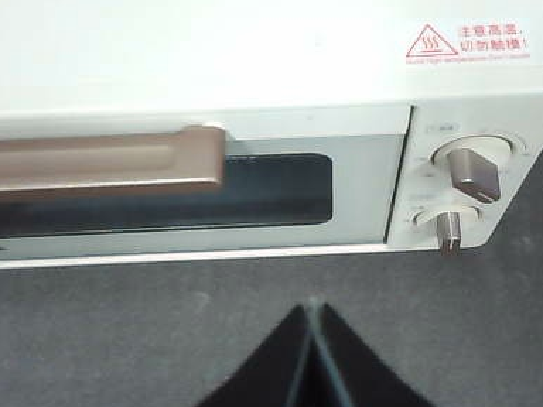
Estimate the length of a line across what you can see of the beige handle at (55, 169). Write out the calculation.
Physical span ~ 2.4 cm
Endpoints: (54, 139), (57, 197)
Apparent span = sqrt((57 - 54)**2 + (197 - 139)**2) = 58 px
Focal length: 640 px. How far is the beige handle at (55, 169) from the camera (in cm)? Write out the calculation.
Distance from the camera = focal length * physical span / apparent span = 640 * 2.4 / 58 = 26.5 cm
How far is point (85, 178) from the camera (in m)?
0.26
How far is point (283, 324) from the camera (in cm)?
11.5
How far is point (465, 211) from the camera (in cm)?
35.4
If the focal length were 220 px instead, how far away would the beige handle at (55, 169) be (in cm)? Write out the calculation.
Distance from the camera = focal length * physical span / apparent span = 220 * 2.4 / 58 = 9.1 cm
